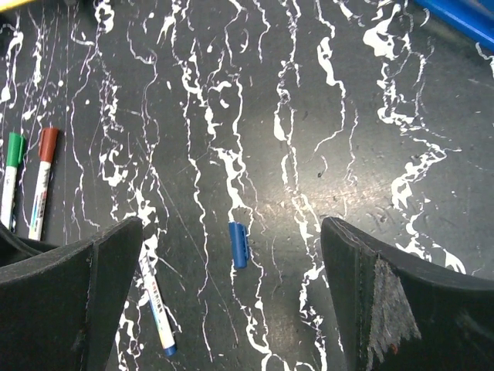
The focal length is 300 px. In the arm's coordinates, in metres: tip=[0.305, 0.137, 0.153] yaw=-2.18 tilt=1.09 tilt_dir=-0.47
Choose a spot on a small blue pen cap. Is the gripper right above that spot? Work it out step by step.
Small blue pen cap: pixel (237, 229)
Where the gripper would land: (271, 233)
Offset right in the picture ≈ -0.031 m
Offset up in the picture ≈ 0.004 m
Picture right, in the arm's axes = (cos(yaw), sin(yaw)) = (cos(-2.18), sin(-2.18)) = (-0.572, -0.820)
Picture up, in the arm's axes = (-sin(yaw), cos(yaw)) = (0.820, -0.572)
Move = offset right × picture right + offset up × picture up = -0.031 × (-0.572, -0.820) + 0.004 × (0.820, -0.572) = (0.021, 0.023) m
Target = tip + move = (0.305, 0.137) + (0.021, 0.023) = (0.326, 0.160) m
Length of the move = √(0.021² + 0.023²) = 0.031 m
Lined up (within 0.02 m)? 0.031 ≥ 0.02, so no
